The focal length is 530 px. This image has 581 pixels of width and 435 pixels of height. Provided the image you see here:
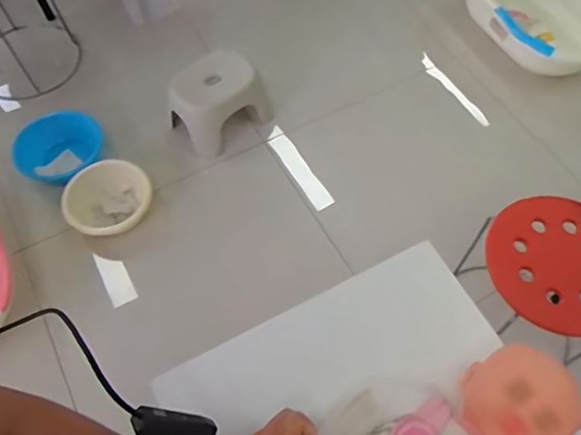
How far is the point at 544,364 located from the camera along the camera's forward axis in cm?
50.3

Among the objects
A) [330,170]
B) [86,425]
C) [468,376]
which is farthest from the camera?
[330,170]

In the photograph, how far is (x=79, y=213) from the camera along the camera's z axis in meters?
1.548

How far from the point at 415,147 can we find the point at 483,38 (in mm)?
446

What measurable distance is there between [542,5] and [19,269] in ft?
6.371

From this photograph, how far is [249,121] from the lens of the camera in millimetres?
1660

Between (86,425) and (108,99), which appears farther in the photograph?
(108,99)

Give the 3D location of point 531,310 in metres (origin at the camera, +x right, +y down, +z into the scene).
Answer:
(0.475, 0.183, 1.009)

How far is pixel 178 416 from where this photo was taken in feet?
1.538

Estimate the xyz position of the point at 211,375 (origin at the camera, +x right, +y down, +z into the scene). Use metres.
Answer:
(-0.094, 0.189, 0.634)

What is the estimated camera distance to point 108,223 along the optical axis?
1557 millimetres

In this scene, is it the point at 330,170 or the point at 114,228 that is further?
the point at 330,170

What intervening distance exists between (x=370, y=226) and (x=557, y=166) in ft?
2.303

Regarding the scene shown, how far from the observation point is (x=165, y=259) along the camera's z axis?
175.1 cm

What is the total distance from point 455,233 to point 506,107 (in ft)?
1.649

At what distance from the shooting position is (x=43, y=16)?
1.897 metres

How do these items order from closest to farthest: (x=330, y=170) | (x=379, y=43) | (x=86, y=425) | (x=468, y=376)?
(x=86, y=425)
(x=468, y=376)
(x=330, y=170)
(x=379, y=43)

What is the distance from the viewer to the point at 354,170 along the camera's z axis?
188.9 centimetres

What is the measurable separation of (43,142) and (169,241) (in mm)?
478

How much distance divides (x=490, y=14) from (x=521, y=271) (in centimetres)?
112.4

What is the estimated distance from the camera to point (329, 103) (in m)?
1.712

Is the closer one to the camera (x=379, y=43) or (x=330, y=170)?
(x=330, y=170)

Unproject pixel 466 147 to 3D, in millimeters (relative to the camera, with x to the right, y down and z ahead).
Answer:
(657, -263, 1925)
